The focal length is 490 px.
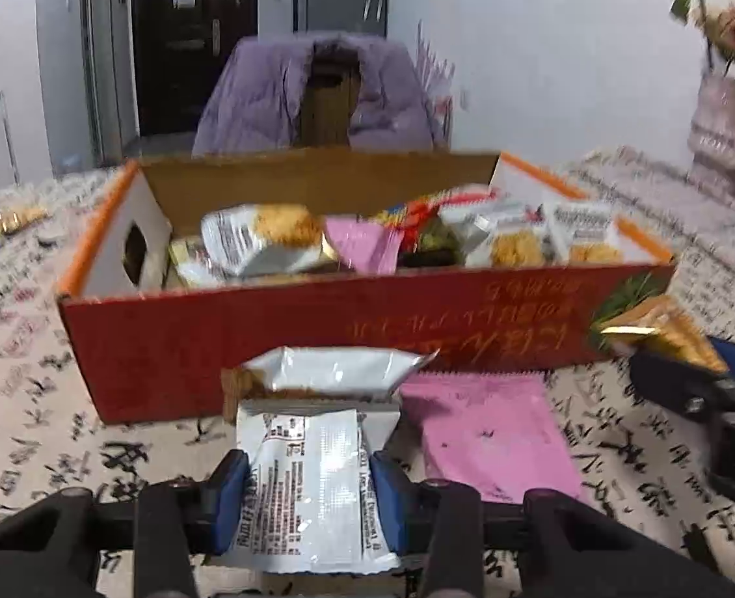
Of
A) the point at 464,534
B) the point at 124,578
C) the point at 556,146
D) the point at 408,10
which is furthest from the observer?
the point at 408,10

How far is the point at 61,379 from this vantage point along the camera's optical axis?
0.734 feet

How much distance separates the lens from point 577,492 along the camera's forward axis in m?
0.166

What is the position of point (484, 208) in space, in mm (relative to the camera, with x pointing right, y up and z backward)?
(64, 50, -258)

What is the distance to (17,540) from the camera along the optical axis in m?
0.064

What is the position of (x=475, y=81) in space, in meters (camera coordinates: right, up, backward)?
(0.444, 0.864, -1.764)

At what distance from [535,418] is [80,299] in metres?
0.198

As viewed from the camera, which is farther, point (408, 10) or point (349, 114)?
point (408, 10)

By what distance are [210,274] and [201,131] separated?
42.37 inches

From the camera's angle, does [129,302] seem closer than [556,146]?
Yes

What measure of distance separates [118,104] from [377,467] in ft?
14.234

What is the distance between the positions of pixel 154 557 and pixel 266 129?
45.19 inches

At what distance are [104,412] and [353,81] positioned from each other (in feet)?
3.645

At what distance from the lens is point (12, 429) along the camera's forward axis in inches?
7.38

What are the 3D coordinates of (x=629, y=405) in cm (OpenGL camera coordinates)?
(15.2, -5.6, -24.5)

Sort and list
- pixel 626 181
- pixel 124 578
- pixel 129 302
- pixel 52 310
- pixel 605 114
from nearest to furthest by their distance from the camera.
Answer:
pixel 124 578, pixel 129 302, pixel 52 310, pixel 626 181, pixel 605 114

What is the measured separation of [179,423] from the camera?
0.208m

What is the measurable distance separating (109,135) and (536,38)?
3301mm

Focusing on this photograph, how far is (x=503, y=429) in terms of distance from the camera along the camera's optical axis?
0.641ft

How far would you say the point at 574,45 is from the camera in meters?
1.148

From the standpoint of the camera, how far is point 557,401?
243 mm

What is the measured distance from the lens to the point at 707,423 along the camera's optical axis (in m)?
0.114

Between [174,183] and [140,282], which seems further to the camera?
[174,183]
